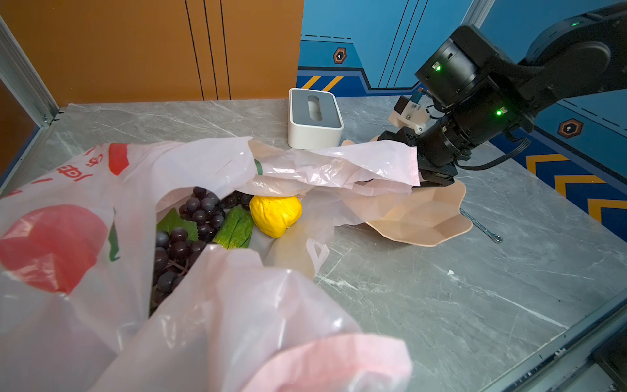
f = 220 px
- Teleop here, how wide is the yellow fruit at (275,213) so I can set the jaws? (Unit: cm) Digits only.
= 6.7
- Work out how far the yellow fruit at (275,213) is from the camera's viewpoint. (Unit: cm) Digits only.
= 30.3
